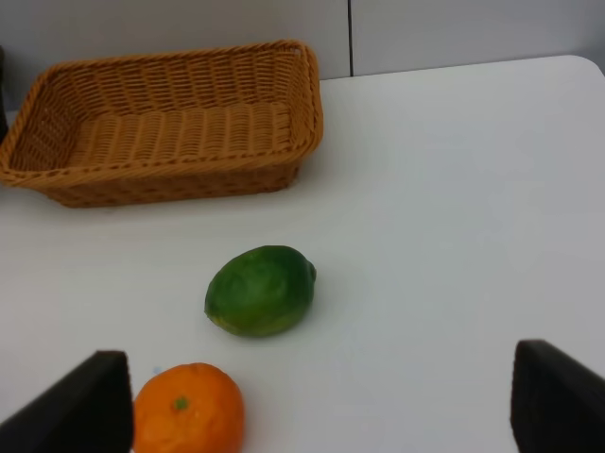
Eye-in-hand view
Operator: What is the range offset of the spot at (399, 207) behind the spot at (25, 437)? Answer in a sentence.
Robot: Depth-wise, the spot at (399, 207) exceeds the spot at (25, 437) by 17.3 in.
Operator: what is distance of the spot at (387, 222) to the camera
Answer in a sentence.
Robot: From where the picture was taken, the spot at (387, 222) is about 20.2 in away.
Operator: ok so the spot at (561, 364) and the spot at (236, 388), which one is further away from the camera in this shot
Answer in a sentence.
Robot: Depth comparison of the spot at (561, 364) and the spot at (236, 388): the farther is the spot at (236, 388).
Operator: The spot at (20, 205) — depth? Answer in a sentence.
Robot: By my estimate, the spot at (20, 205) is 23.0 in from the camera.
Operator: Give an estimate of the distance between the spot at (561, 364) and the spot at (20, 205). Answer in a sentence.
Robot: A straight line from the spot at (561, 364) to the spot at (20, 205) would be 23.1 in long.
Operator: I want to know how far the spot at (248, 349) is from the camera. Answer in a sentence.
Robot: The spot at (248, 349) appears at a camera distance of 17.1 in.
